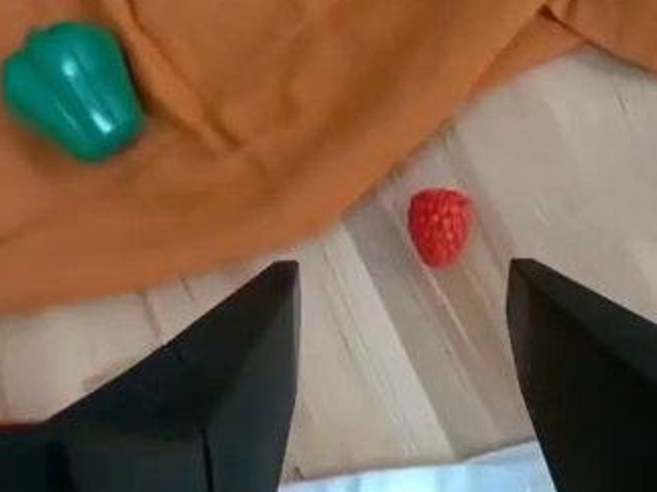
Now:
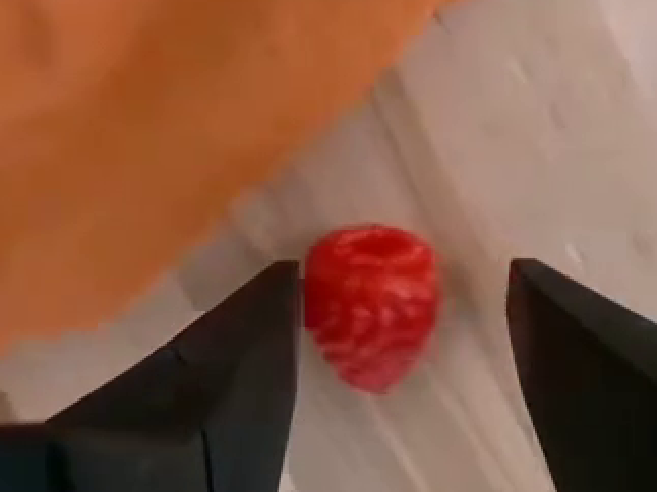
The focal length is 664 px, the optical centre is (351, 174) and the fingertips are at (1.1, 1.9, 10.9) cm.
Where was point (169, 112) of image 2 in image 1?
[350, 138]
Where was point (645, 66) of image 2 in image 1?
[567, 121]
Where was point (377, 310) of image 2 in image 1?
[440, 225]
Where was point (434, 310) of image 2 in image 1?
[466, 230]
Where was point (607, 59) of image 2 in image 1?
[549, 119]
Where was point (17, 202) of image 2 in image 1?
[275, 181]
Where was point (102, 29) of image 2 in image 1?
[320, 106]
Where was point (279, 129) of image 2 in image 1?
[401, 143]
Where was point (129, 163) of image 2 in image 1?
[330, 160]
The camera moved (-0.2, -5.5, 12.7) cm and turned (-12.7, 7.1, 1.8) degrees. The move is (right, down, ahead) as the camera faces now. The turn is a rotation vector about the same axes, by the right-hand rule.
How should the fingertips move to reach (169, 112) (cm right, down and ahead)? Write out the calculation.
Match in image 1: (350, 138)
Lens distortion: small
Corrected for the turn = (350, 138) rotated by (12.7, -7.1, -1.8) degrees = (262, -14)
Disparity in y = -14 - 112 = -126 px
Pixels from centre = -14 - 174 = -188 px
Depth = (focal length * move down - pixels from centre * move ahead) / disparity = (664 * (-5.5) - (-188) * 12.7) / (-126) = (-3652 - (-2387.6)) / (-126) = -1264.4 / (-126) = 10.0 cm
Right of the camera = (x - centre x) * depth / focal length = (169 - 351) * 10.0 / 664 = -2.7 cm
Down from the camera = (y - centre y) * depth / focal length = (112 - 174) * 10.0 / 664 = -0.9 cm
Offset = (right, down, depth) - fingertips = (-2.7, -0.9, 10.0) - (1.1, 1.9, 10.9) = (-3.8, -2.8, -0.9) cm
Between the fingers? no
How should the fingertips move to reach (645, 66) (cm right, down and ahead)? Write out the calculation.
Match in image 1: (567, 121)
Lens distortion: small
Corrected for the turn = (567, 121) rotated by (12.7, -7.1, -1.8) degrees = (482, -34)
Disparity in x = 482 - 645 = -163 px
Pixels from centre = 482 - 351 = 131 px
Depth = (focal length * move right - pixels from centre * move ahead) / disparity = (664 * (-0.2) - 131 * 12.7) / (-163) = (-132.8 - 1663.7) / (-163) = -1796.5 / (-163) = 11.0 cm
Right of the camera = (x - centre x) * depth / focal length = (645 - 351) * 11.0 / 664 = 4.9 cm
Down from the camera = (y - centre y) * depth / focal length = (66 - 174) * 11.0 / 664 = -1.8 cm
Offset = (right, down, depth) - fingertips = (4.9, -1.8, 11.0) - (1.1, 1.9, 10.9) = (3.8, -3.7, 0.1) cm
Between the fingers? no
